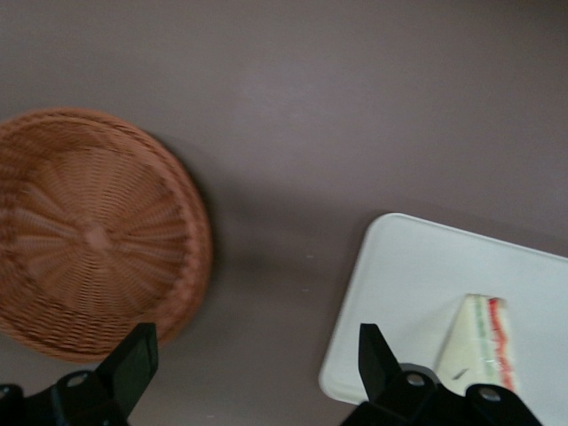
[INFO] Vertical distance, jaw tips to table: 267 mm.
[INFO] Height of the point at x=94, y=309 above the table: 15 mm.
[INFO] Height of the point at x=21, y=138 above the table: 43 mm.
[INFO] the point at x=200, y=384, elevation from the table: 0 mm.
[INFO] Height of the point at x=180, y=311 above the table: 56 mm.
